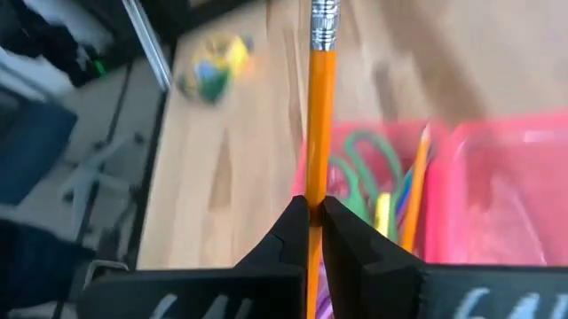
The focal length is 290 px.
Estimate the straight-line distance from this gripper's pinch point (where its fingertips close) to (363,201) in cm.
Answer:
16.3

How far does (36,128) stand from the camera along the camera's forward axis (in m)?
1.33

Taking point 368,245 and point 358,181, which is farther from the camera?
point 358,181

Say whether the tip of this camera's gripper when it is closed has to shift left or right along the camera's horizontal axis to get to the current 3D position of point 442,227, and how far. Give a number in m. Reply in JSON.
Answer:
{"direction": "right", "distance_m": 0.111}

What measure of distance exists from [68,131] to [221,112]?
53.43 inches

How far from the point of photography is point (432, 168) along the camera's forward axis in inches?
9.77

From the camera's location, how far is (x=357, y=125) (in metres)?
0.30

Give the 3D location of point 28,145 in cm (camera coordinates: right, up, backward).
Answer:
(-118.6, 6.5, -128.7)

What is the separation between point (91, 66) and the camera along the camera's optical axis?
1.966ft

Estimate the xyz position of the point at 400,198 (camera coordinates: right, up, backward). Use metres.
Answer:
(0.096, -0.034, -0.247)

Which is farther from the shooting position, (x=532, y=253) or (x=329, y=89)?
(x=532, y=253)

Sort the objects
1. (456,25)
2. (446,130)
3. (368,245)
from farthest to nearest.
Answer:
(456,25)
(446,130)
(368,245)

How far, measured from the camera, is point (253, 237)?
295 millimetres

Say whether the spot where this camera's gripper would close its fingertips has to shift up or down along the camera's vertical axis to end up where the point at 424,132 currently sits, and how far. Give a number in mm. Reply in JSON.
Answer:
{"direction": "up", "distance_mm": 44}

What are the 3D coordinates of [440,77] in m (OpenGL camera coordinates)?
(0.150, 0.082, -0.283)

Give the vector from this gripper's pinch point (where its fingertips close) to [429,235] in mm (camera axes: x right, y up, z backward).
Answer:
(101, -42, -119)

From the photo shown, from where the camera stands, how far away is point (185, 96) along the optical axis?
44.4cm

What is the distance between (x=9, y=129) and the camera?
1424 mm

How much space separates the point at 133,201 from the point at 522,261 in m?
0.42

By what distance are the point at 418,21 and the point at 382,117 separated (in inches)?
5.12

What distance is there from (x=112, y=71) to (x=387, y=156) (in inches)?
23.09

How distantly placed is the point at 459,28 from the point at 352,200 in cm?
21.5

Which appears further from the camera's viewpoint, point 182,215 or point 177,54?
point 177,54

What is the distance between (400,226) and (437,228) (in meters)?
0.03

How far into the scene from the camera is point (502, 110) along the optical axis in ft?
0.81

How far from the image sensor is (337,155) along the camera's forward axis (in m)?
0.29

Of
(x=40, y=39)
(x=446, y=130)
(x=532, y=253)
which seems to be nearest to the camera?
(x=532, y=253)
